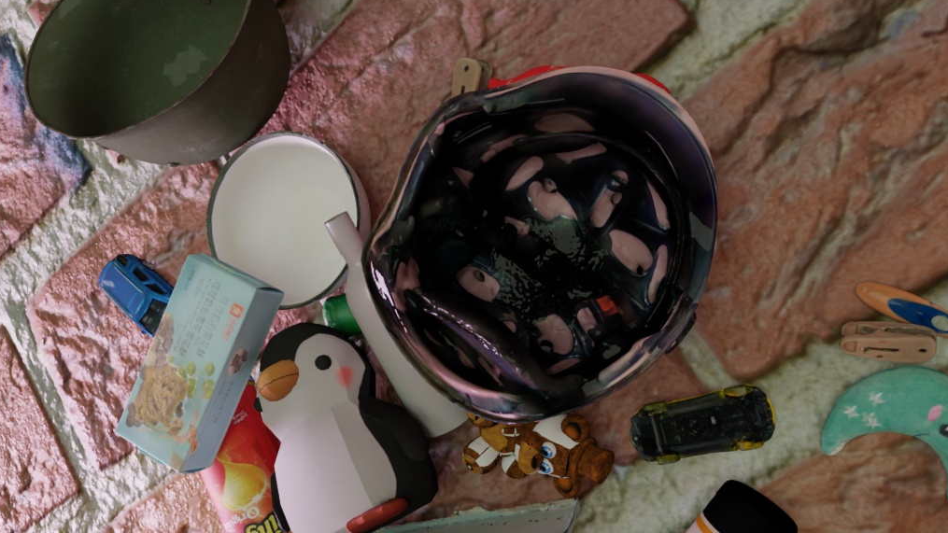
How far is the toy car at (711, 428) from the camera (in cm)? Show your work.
Edge pixels: (631, 439), (774, 411)
True size: about 11.1 cm
Size in pixels = sqrt((774 - 631)^2 + (439 - 411)^2) = 146 px
Focal length: about 860 px
Depth = focal length * true size / size in pixels = 860 * 11.1 / 146 = 65.4 cm
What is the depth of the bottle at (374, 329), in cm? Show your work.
Edge pixels: (326, 222), (450, 432)
True size: about 20.0 cm
Size in pixels = sqrt((450 - 326)^2 + (432 - 222)^2) = 244 px
Depth = focal length * true size / size in pixels = 860 * 20.0 / 244 = 70.5 cm
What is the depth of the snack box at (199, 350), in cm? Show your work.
Edge pixels: (237, 269), (157, 462)
True size: about 17.8 cm
Size in pixels = sqrt((237 - 157)^2 + (462 - 269)^2) = 209 px
Depth = focal length * true size / size in pixels = 860 * 17.8 / 209 = 73.2 cm
